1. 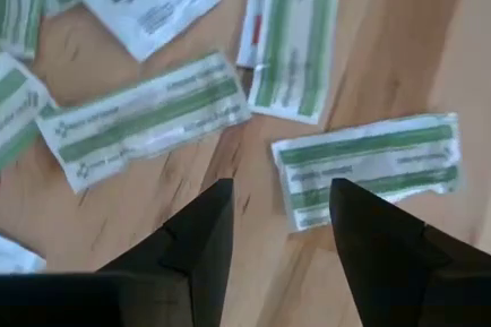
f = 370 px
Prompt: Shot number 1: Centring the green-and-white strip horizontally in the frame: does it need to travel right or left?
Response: left

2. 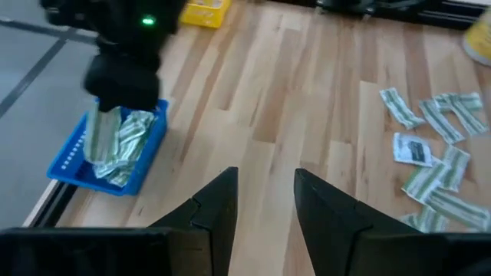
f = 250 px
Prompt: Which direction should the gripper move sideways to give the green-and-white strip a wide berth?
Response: left

